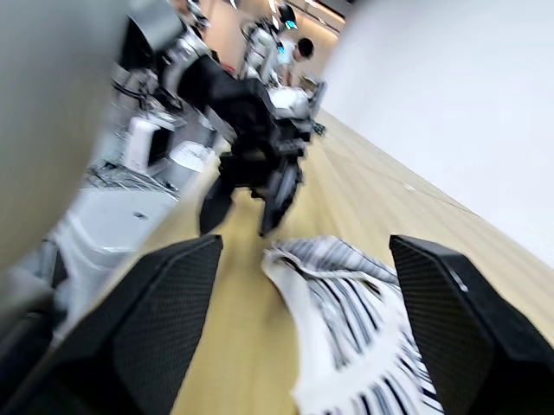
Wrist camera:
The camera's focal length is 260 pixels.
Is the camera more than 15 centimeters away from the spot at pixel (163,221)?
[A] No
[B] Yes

B

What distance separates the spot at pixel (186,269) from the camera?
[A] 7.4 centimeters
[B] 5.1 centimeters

A

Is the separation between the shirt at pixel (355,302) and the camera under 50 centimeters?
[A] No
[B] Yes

B

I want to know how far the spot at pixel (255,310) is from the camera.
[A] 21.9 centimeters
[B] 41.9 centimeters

A

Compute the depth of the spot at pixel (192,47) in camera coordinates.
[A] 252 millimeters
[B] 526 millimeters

A

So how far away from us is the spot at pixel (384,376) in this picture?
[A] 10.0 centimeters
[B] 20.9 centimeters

B

